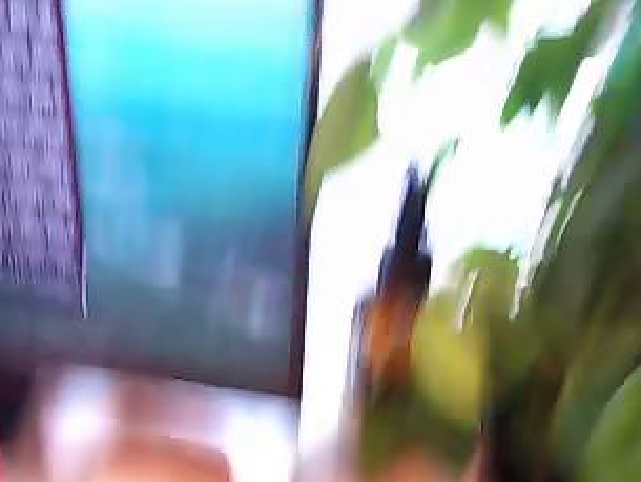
How far from the camera would you say the surface at (139, 188) is? About 407 millimetres.
Please tell me the depth of the surface at (530, 478) as seen from the camera. About 526 millimetres.
Distance, the surface at (139, 188) to the surface at (171, 91)? About 49 millimetres.
Please verify whether the lens is less than 200 millimetres from the surface at (22, 354). No.
Length of the straight line joining the surface at (370, 55) and the surface at (22, 354)? About 231 millimetres.
Please report the distance between the lens and the surface at (156, 480). About 559 millimetres.
